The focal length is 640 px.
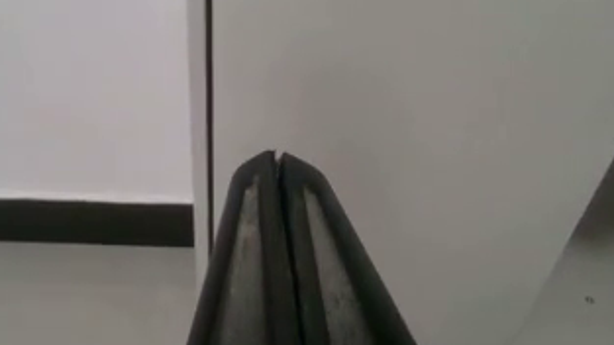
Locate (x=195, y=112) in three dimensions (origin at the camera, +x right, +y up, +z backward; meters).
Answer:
(-0.069, 0.036, -0.388)

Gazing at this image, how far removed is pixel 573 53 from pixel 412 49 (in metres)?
0.094

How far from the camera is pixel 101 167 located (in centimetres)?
80.2

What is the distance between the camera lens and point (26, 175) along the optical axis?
799 millimetres

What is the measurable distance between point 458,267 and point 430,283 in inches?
1.01

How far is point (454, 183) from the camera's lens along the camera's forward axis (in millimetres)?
452

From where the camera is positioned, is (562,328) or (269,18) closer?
(269,18)

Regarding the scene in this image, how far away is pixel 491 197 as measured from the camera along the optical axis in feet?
1.520

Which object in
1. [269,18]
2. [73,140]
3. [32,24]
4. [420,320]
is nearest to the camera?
[269,18]

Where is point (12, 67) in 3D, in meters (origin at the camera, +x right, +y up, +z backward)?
(-0.336, 0.120, -0.697)

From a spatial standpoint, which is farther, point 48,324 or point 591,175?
point 48,324

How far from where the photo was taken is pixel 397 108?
1.333ft

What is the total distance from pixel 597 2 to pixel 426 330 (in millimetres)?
301

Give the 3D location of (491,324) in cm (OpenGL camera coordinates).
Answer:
(15.5, -13.0, -56.3)

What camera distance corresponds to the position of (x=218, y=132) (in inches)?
15.84

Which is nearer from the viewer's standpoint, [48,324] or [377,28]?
[377,28]

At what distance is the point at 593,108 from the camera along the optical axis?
0.419 metres

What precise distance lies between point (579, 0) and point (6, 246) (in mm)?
779

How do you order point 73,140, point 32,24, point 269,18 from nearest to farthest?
point 269,18, point 32,24, point 73,140

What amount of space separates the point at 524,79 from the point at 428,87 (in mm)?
56

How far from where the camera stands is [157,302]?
822mm

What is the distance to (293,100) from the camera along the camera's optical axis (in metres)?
0.394

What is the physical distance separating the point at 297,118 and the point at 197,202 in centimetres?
9.5
